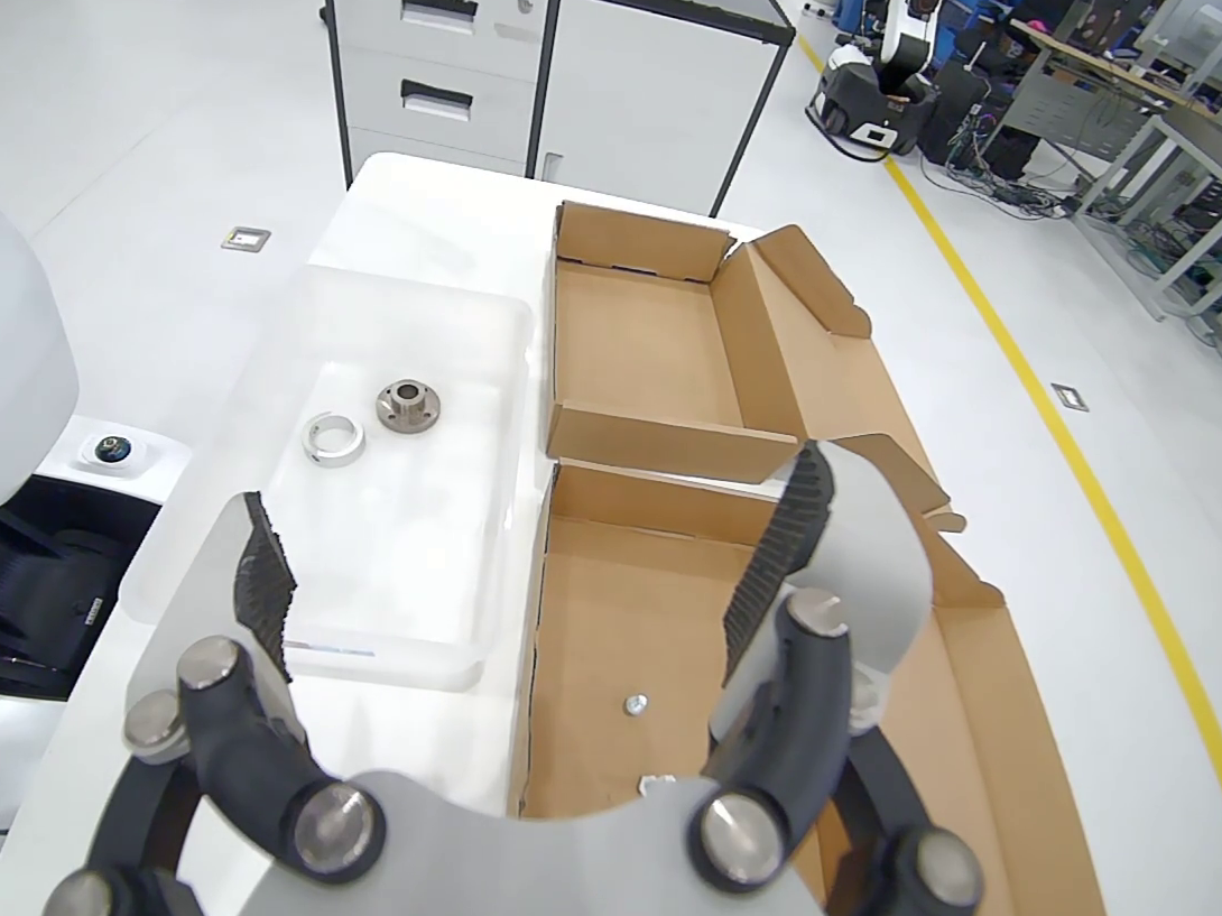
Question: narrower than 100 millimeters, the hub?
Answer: yes

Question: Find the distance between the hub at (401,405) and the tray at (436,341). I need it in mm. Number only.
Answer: 79

